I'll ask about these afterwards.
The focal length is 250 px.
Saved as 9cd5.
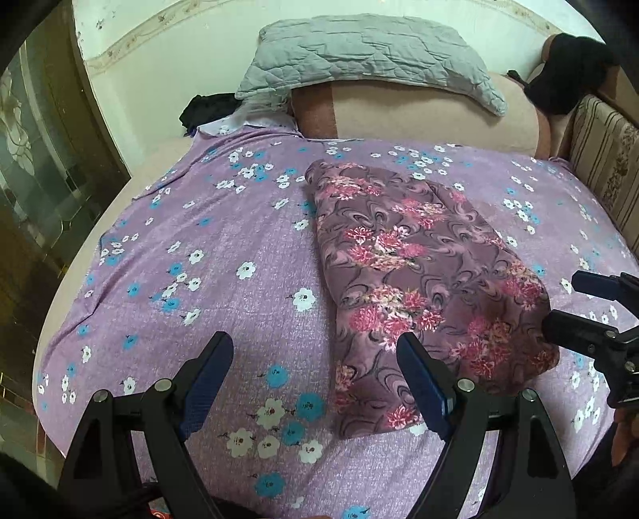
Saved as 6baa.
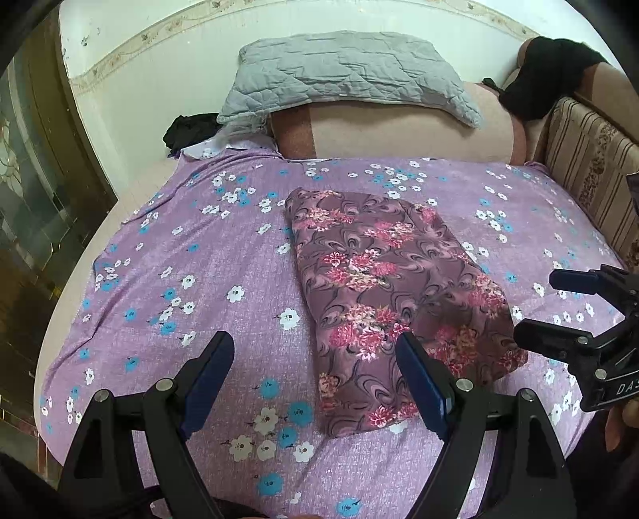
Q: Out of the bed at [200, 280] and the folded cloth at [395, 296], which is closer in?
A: the folded cloth
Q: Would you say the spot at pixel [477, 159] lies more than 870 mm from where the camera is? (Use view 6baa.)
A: nope
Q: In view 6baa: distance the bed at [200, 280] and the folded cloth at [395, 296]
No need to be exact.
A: roughly 264 mm
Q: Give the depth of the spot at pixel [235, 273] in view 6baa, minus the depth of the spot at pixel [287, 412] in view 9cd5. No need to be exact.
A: 152 mm
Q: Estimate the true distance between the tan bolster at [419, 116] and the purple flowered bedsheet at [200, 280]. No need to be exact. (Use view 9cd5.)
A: roughly 581 mm
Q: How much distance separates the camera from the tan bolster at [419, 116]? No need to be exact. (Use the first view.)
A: roughly 474 mm
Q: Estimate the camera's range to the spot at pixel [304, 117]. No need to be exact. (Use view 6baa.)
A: roughly 526 mm
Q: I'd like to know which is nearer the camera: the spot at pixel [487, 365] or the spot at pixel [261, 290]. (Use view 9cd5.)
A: the spot at pixel [487, 365]
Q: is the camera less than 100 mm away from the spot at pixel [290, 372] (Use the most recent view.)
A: nope
